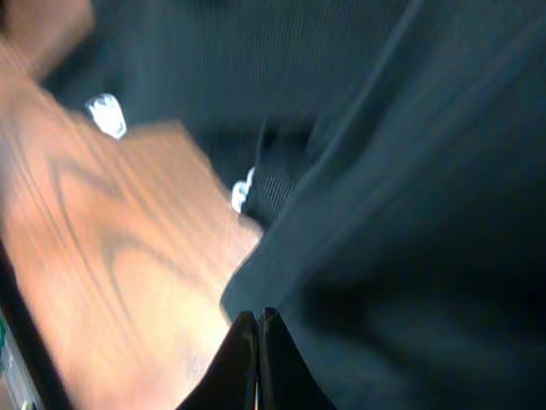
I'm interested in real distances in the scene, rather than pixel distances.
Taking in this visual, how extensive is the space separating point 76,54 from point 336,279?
0.753 ft

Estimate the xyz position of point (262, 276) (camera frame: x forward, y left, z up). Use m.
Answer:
(0.146, 0.004, -0.028)

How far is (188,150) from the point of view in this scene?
17.6 cm

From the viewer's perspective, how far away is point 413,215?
107 mm

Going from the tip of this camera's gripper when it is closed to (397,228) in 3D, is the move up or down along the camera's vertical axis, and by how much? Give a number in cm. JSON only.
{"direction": "up", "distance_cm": 2.8}

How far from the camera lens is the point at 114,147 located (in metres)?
0.219

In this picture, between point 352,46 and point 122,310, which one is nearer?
point 352,46

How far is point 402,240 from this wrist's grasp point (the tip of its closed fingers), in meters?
0.050

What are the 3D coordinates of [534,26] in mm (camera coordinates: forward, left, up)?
(88, -61, 42)

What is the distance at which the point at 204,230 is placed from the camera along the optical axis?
174 mm

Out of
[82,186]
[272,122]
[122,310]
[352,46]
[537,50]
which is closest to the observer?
[537,50]

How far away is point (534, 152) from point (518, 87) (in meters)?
0.016

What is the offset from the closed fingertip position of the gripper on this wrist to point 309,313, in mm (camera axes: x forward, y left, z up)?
(35, -17, -4)

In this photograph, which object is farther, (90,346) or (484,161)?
(90,346)

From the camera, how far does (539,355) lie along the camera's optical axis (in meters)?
0.093

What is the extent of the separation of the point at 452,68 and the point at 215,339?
5.78 inches

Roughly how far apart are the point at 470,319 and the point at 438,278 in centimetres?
1.3

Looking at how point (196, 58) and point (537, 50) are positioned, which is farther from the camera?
point (196, 58)

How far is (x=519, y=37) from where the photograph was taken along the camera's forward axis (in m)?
0.089

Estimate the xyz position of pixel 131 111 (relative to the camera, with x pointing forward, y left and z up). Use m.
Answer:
(0.204, 0.080, 0.053)

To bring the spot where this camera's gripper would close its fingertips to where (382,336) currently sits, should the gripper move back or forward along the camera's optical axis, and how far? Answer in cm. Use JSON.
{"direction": "forward", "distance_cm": 2.1}

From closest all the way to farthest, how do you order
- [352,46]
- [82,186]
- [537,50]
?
[537,50]
[352,46]
[82,186]

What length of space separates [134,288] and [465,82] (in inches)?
7.72

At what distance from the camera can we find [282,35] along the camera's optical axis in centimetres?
13.3

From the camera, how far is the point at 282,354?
0.069m

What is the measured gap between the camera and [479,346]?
0.101 meters

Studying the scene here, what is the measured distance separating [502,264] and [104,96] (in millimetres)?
222
